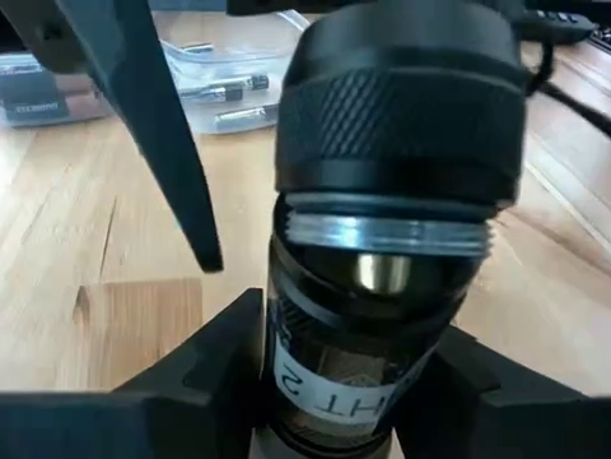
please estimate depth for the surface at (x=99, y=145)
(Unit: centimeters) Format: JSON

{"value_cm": 21.4}

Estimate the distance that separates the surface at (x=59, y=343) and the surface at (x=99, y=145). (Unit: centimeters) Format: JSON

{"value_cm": 12.1}

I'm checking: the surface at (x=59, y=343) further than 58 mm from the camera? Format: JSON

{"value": true}

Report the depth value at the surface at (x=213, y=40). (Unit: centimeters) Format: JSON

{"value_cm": 33.4}

